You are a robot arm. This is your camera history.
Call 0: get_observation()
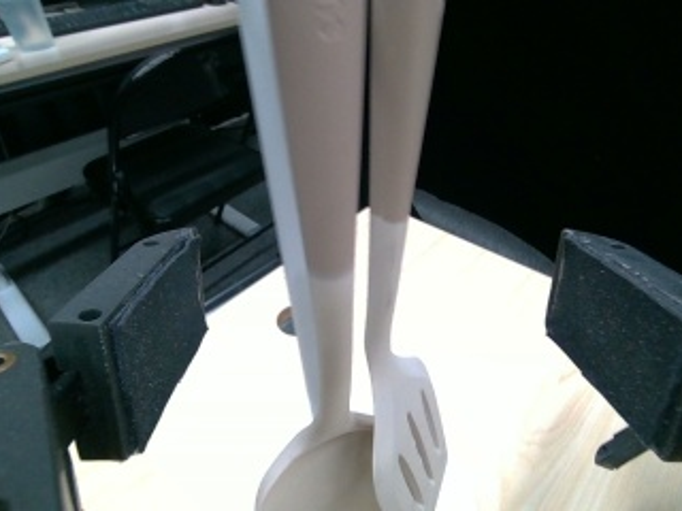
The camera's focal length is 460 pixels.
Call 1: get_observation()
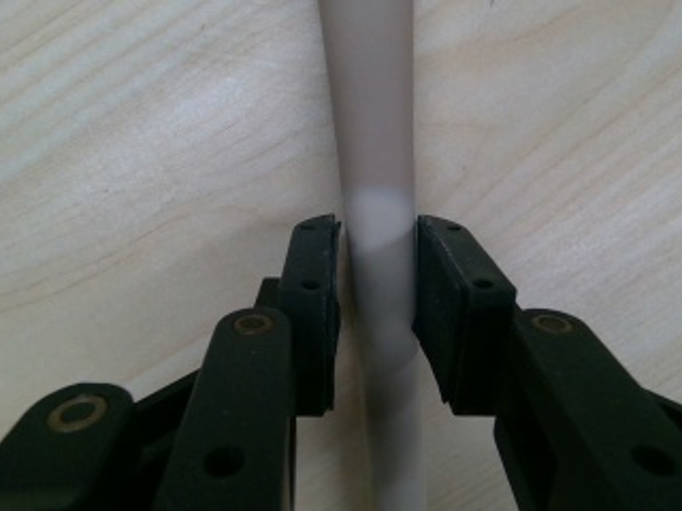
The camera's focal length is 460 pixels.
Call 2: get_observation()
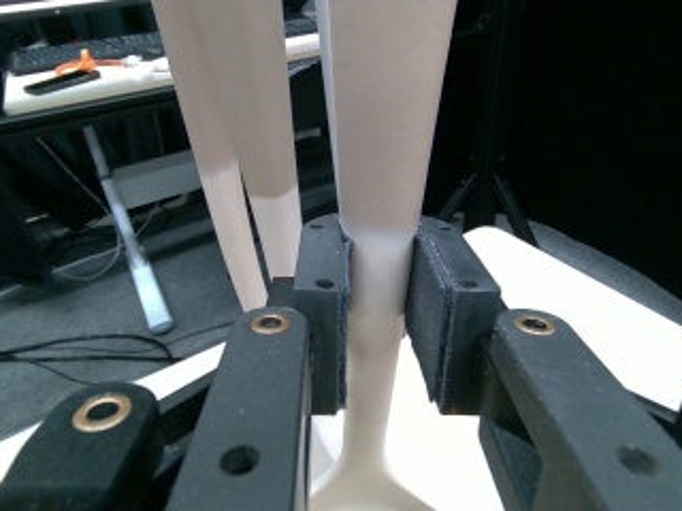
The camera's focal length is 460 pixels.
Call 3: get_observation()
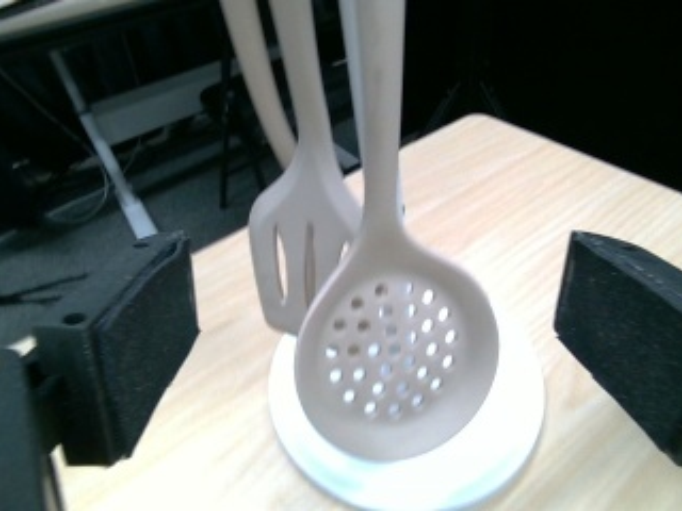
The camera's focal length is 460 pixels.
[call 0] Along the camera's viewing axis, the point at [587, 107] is 1.096 meters out.
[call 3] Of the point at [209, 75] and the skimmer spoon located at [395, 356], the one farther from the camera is the point at [209, 75].
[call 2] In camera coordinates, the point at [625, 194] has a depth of 1.218 meters.
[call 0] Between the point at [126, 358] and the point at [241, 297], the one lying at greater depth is the point at [241, 297].
